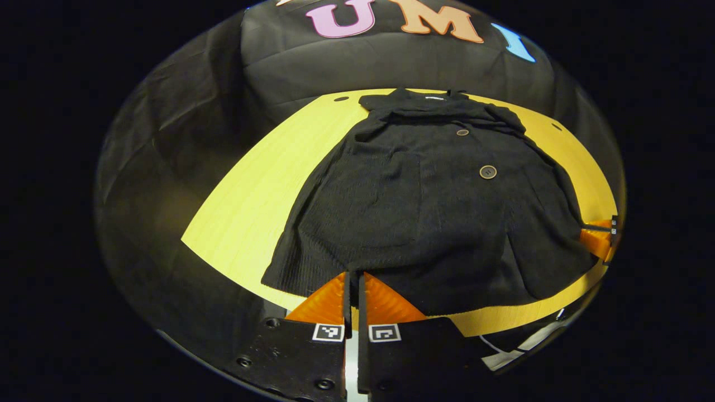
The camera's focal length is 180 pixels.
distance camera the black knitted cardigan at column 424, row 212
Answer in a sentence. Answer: The camera sees the black knitted cardigan at column 424, row 212 at a depth of 158 mm.
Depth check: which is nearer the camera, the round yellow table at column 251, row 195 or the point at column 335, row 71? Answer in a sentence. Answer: Of the round yellow table at column 251, row 195 and the point at column 335, row 71, the shallower in depth is the round yellow table at column 251, row 195.
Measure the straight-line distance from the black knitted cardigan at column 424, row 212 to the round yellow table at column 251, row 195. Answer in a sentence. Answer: The direct distance between the black knitted cardigan at column 424, row 212 and the round yellow table at column 251, row 195 works out to 240 mm.
